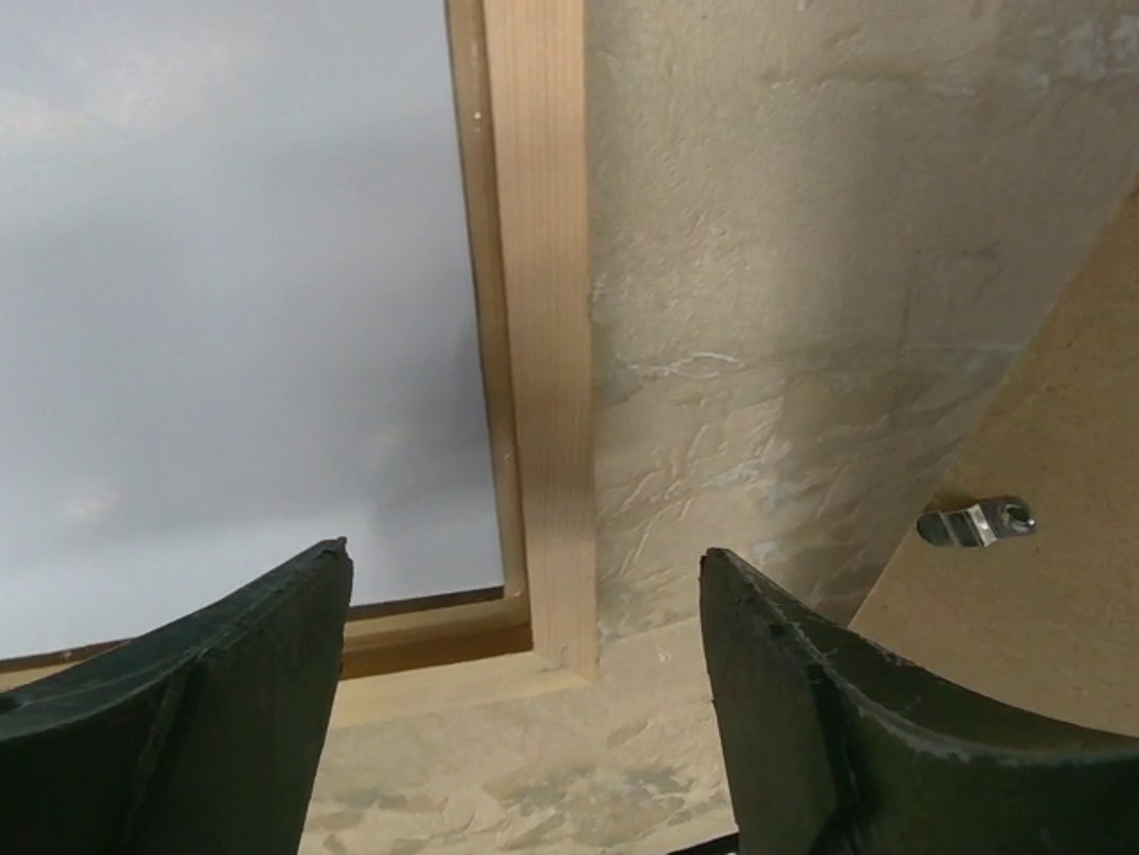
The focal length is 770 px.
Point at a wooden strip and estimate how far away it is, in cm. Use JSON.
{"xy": [536, 57], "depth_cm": 11.8}
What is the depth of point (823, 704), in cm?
8.0
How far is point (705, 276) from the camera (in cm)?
15.8
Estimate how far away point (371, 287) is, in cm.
14.6
